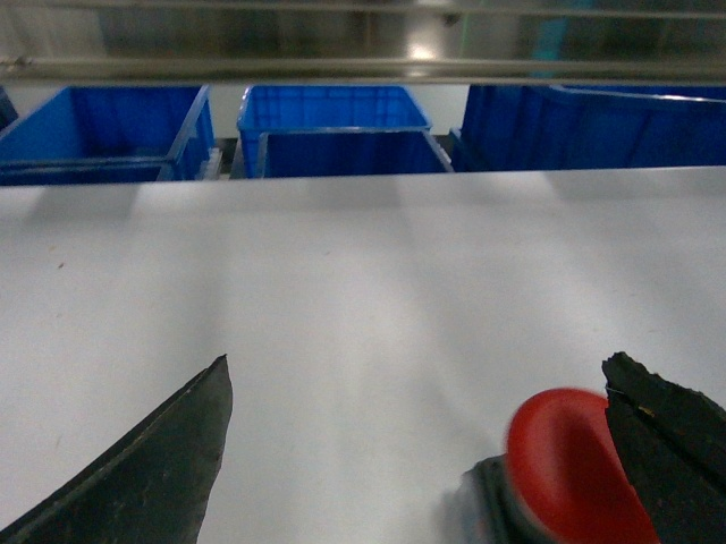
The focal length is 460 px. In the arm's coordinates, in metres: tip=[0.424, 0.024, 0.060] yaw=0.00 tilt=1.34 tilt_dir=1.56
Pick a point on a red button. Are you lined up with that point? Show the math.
Red button: pixel (565, 473)
Where the gripper would land if it went straight down: (385, 528)
Error right in the image: about 0.034 m
Error up in the image: about -0.014 m (as if seen from straight overhead; perspective puts the point's pixel above the landing spot)
Image right, in the arm's axes = (cos(yaw), sin(yaw)) = (cos(0.00), sin(0.00)) = (1.000, 0.000)
Image up, in the arm's axes = (-sin(yaw), cos(yaw)) = (0.000, 1.000)
Move = error right * image right + error up * image up = 0.034 * (1.000, 0.000) + (-0.014) * (0.000, 1.000) = (0.034, -0.014) m
Target = tip + move = (0.424, 0.024) + (0.034, -0.014) = (0.458, 0.010) m
Length of the move = sqrt(0.034^2 + (-0.014)^2) = 0.037 m
Lined up (within 0.02 m)? 0.037 >= 0.02, so no
